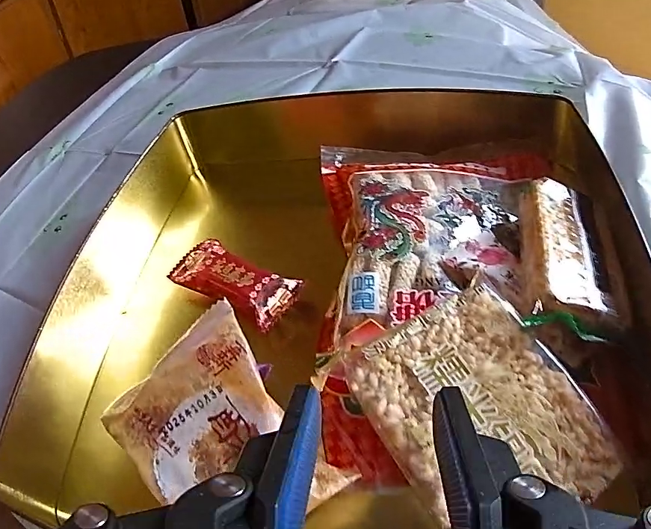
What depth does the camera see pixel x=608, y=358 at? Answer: Approximately 6.9 in.
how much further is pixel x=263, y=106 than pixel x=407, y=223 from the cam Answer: Approximately 2.6 in.
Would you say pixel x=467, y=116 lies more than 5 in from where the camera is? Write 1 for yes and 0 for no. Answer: 1
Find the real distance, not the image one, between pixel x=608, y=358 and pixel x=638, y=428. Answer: Approximately 1.4 in.
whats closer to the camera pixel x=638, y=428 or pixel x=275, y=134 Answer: Pixel x=638, y=428.
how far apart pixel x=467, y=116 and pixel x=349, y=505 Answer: Approximately 9.3 in.
